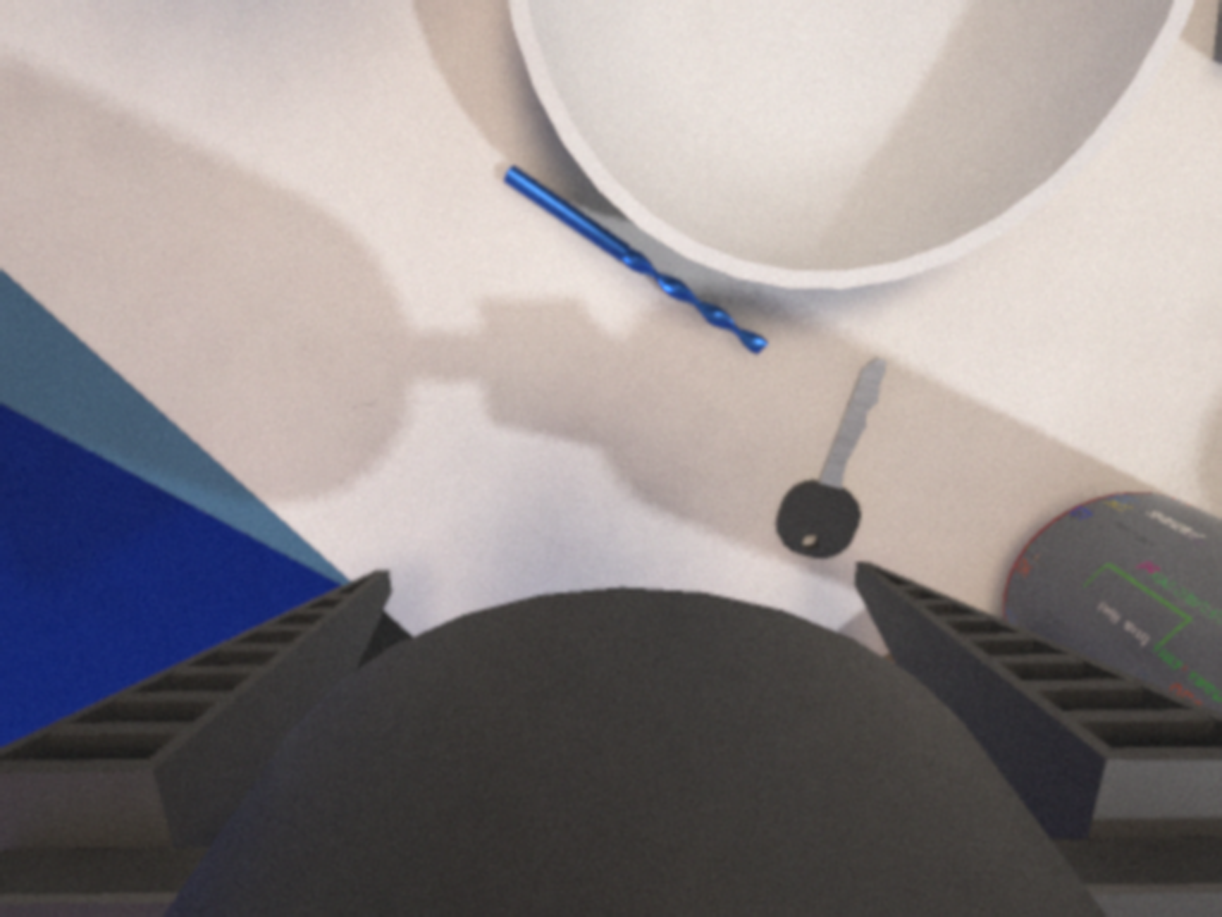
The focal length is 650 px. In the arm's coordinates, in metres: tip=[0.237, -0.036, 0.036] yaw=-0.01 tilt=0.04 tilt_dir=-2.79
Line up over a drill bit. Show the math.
Drill bit: at (624, 254)
Where the gripper would land: (625, 507)
Error right in the picture ~ 0.000 m
Error up in the picture ~ 0.062 m
Picture right, in the arm's axes = (cos(yaw), sin(yaw)) = (cos(-0.01), sin(-0.01)) = (1.000, -0.010)
Picture up, in the arm's axes = (-sin(yaw), cos(yaw)) = (0.010, 1.000)
Move = error right * picture right + error up * picture up = 0.000 * (1.000, -0.010) + 0.062 * (0.010, 1.000) = (0.001, 0.062) m
Target = tip + move = (0.237, -0.036) + (0.001, 0.062) = (0.238, 0.026) m
Distance to move = sqrt(0.001**2 + 0.062**2) = 0.062 m
Already lined up (within 0.02 m)? 0.062 >= 0.02, so no
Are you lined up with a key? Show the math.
Key: at (826, 495)
Where the gripper would land: (625, 507)
Error right in the picture ~ 0.049 m
Error up in the picture ~ 0.004 m
Picture right, in the arm's axes = (cos(yaw), sin(yaw)) = (cos(-0.01), sin(-0.01)) = (1.000, -0.010)
Picture up, in the arm's axes = (-sin(yaw), cos(yaw)) = (0.010, 1.000)
Move = error right * picture right + error up * picture up = 0.049 * (1.000, -0.010) + 0.004 * (0.010, 1.000) = (0.049, 0.004) m
Target = tip + move = (0.237, -0.036) + (0.049, 0.004) = (0.286, -0.032) m
Distance to move = sqrt(0.049**2 + 0.004**2) = 0.049 m
Lined up (within 0.02 m)? 0.049 >= 0.02, so no
